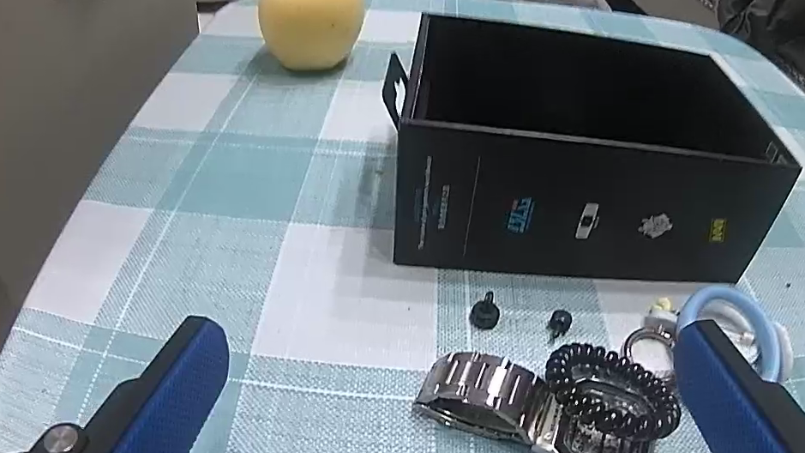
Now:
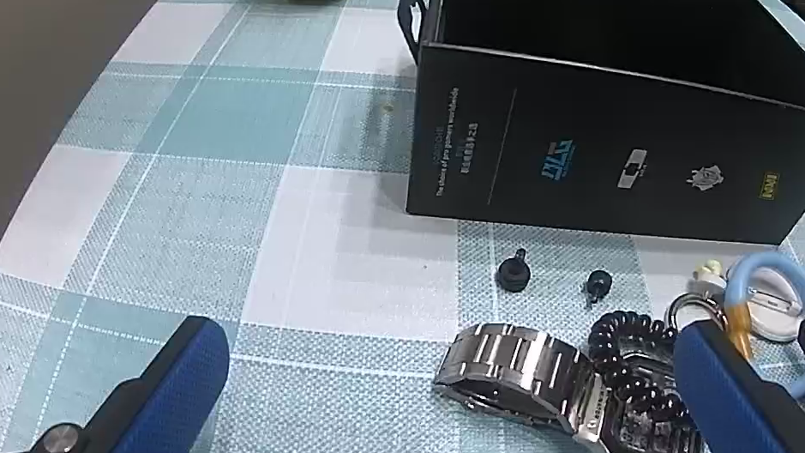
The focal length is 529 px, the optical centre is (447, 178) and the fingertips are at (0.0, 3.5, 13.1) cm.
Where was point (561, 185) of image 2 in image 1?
[525, 237]
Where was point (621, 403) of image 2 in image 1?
[573, 418]
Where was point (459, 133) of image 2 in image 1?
[435, 194]
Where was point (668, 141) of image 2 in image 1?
[620, 195]
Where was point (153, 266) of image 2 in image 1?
[175, 307]
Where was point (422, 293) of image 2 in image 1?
[406, 331]
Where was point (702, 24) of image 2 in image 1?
[662, 87]
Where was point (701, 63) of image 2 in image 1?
[660, 123]
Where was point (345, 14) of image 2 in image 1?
[341, 86]
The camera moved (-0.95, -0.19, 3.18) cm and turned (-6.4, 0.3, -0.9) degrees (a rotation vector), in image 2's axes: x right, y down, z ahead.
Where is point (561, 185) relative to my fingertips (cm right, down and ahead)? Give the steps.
In image 1: (525, 237)
Lens distortion: small
With the camera's turn undone = (525, 237) rotated by (6.4, -0.3, 0.9) degrees = (521, 179)
Shift in x = 521 − 561 = -40 px
Pixels from centre = 521 − 447 = 74 px
Depth = (focal length × move right − pixels from centre × move ahead) / shift = (529 × (-0.95) − 74 × 3.18) / (-40) = (-502.55 − 235.32) / (-40) = -737.87 / (-40) = 18.4 cm
Right of the camera = (x − centre x) × depth / focal length = (561 − 447) × 18.4 / 529 = 4.0 cm
Down from the camera = (y − centre y) × depth / focal length = (185 − 178) × 18.4 / 529 = 0.2 cm
Offset = (right, down, depth) − fingertips = (4.0, 0.2, 18.4) − (0.0, 3.5, 13.1) = (4.0, -3.3, 5.3) cm
Between the fingers? no
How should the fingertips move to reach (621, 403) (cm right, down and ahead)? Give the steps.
In image 1: (573, 418)
Lens distortion: too large to triangulate
Estimated depth ≈ 13.2 cm
Right of the camera ≈ 4.9 cm
Down from the camera ≈ 6.3 cm
Offset = (right, down, depth) − fingertips = (4.9, 6.3, 13.2) − (0.0, 3.5, 13.1) = (4.9, 2.8, 0.1) cm
Between the fingers? no
